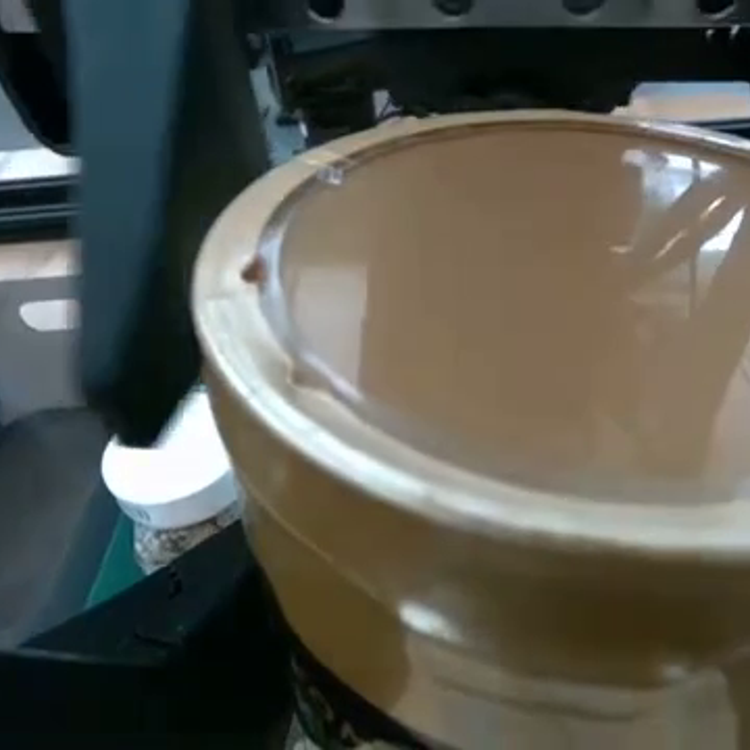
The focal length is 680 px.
Suppose the camera faces due south. Is the jar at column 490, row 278 on the east or west side of the lid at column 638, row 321?
east
Is the jar's center x pixel coordinate greater than the lid's?
no
